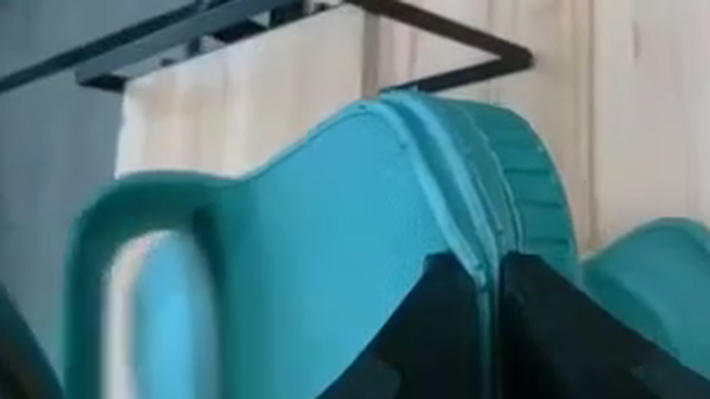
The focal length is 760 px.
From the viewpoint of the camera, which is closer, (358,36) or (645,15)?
(358,36)

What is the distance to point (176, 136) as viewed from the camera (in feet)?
1.40

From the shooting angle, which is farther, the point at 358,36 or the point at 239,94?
the point at 239,94

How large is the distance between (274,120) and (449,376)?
1.008ft

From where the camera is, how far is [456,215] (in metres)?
0.11

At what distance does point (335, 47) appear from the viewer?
0.35 m

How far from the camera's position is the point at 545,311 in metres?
0.08

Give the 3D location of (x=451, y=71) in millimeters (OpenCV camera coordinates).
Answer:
(64, -84, 487)

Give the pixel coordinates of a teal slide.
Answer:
[349,257]

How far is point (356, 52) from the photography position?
0.34 metres

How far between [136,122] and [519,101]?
227 millimetres

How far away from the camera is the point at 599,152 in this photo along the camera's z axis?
1.330 feet

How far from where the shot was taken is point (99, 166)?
2.51 m

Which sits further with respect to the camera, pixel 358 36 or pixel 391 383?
pixel 358 36

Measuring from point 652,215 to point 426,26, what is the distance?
15.1 cm

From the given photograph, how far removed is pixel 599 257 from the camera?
369 millimetres

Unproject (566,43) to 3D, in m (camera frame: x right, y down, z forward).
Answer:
(0.124, -0.092, 0.430)

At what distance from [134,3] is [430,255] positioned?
8.693ft
